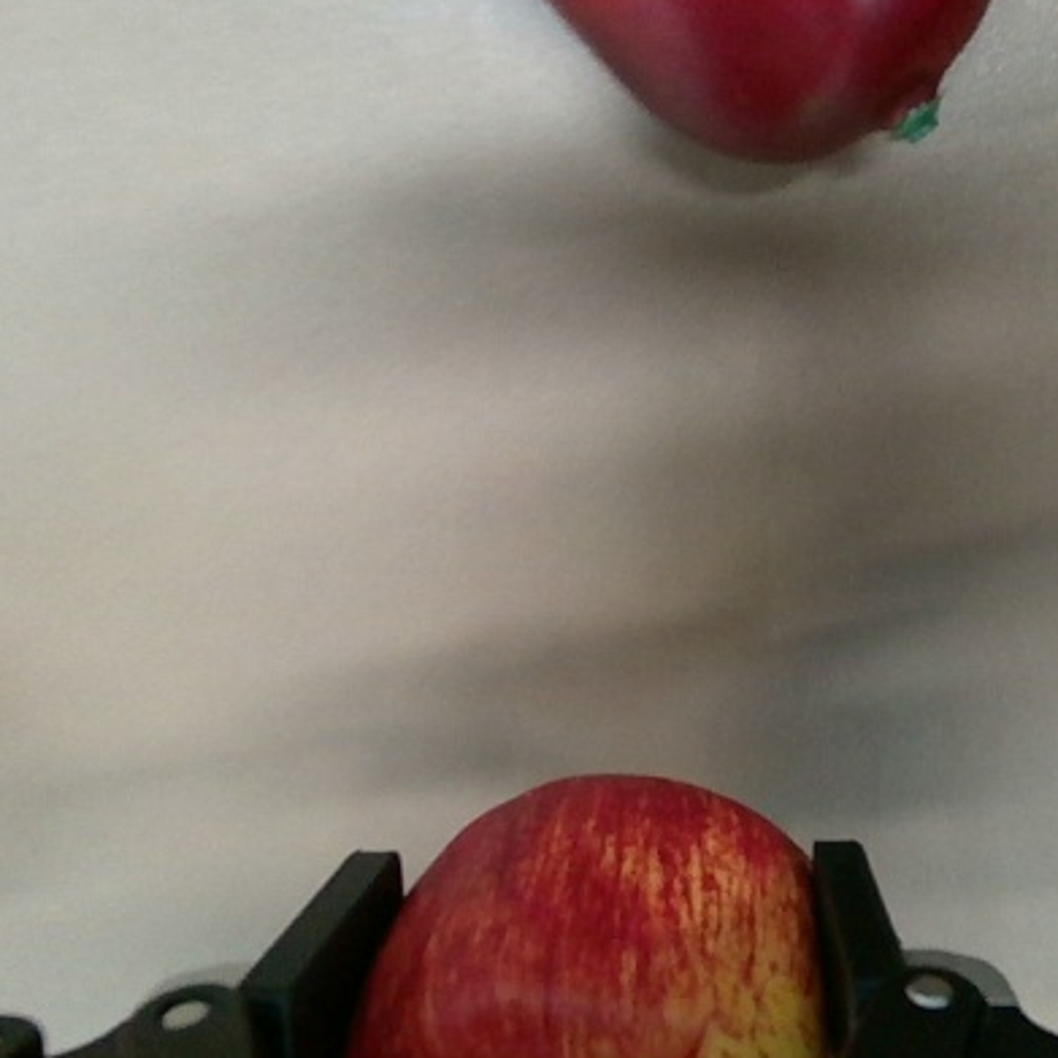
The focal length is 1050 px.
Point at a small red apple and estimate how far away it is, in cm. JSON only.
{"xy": [599, 964], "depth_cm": 12.1}
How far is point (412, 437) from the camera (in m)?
0.177
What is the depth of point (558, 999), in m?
0.118
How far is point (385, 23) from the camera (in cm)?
15.1
